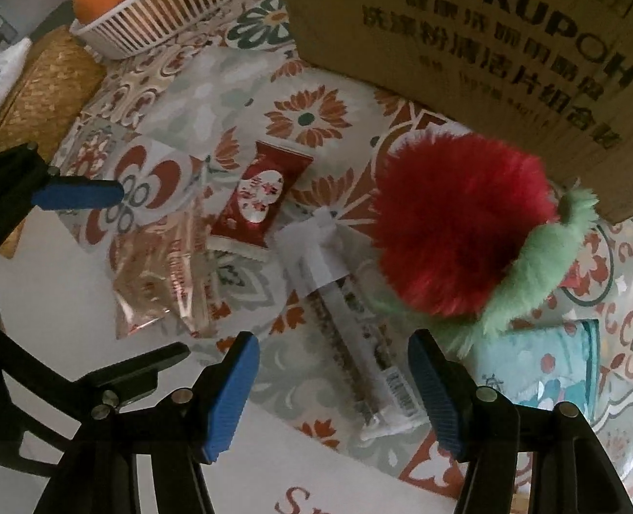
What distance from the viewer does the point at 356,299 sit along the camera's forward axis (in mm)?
130

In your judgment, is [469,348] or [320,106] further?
[320,106]

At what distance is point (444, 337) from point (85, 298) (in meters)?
0.23

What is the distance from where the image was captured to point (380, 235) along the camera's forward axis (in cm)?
10.5

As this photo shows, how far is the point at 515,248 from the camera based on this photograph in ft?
0.24

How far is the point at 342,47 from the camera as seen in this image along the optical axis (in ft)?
0.46

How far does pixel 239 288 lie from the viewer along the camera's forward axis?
151 mm

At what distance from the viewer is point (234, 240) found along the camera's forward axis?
14.8 cm

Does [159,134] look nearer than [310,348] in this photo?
No

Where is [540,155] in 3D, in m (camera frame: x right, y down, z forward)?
(0.118, -0.055, 0.121)

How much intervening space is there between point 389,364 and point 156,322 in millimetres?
131

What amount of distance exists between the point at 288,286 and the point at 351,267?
3.2 centimetres

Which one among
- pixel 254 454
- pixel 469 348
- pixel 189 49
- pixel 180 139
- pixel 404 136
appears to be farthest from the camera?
pixel 189 49

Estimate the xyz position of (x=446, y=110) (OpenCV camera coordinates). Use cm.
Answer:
(7.2, -8.2, 14.3)

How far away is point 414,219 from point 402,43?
0.10 metres

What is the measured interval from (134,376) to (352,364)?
9.0 centimetres

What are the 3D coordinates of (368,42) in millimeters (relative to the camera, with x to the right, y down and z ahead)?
(25, -112, 126)

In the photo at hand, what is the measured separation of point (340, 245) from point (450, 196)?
0.07 m

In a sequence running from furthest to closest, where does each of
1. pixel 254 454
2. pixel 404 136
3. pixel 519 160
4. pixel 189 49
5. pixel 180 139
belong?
pixel 189 49, pixel 180 139, pixel 404 136, pixel 254 454, pixel 519 160

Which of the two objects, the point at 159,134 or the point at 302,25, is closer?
the point at 302,25

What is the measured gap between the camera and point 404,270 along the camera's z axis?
3.82 inches

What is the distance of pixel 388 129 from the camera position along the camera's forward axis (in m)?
0.15

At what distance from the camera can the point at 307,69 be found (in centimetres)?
17.6
